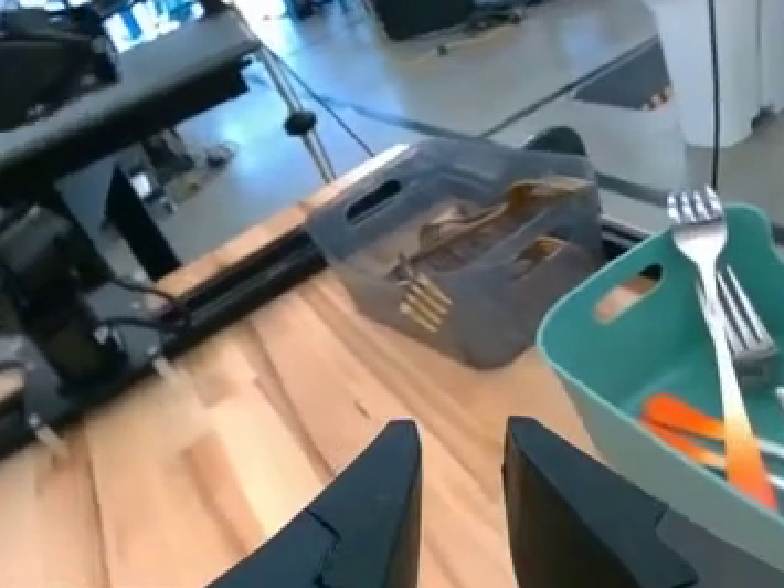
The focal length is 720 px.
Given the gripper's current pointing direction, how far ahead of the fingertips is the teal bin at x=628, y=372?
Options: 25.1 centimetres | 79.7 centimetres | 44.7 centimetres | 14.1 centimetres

25.1 centimetres

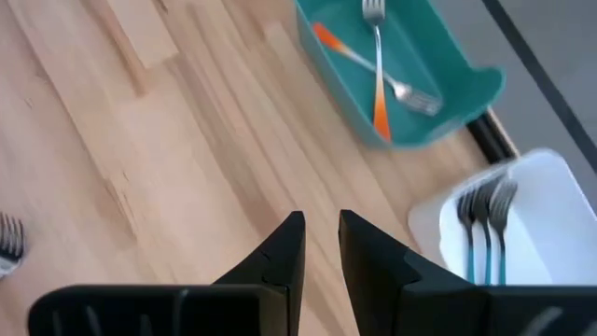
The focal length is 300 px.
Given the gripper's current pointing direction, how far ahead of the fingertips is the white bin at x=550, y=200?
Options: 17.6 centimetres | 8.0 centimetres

17.6 centimetres

